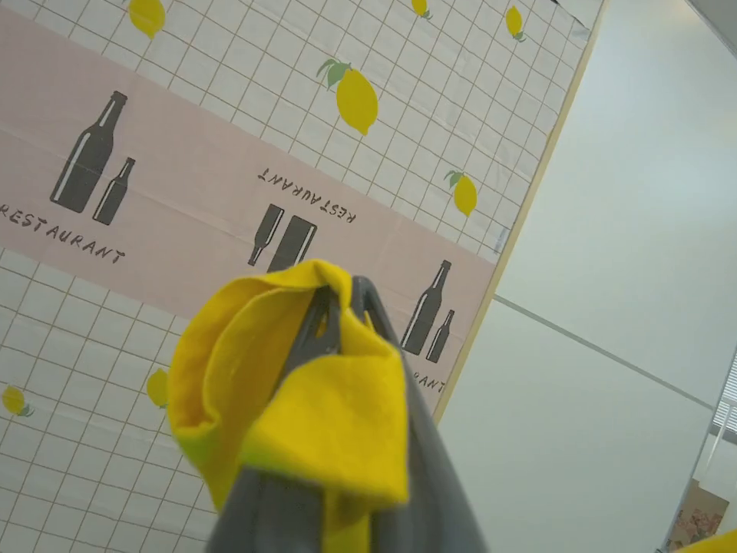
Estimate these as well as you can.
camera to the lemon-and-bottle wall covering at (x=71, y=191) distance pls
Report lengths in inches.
around 18.9 inches

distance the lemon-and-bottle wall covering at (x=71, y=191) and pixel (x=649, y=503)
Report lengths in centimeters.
around 157.2 centimeters

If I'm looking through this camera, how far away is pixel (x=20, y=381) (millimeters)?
around 476 millimeters

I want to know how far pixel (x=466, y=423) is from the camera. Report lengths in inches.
around 35.7 inches

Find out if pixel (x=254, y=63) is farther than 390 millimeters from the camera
yes

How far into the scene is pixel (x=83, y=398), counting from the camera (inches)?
around 19.9 inches

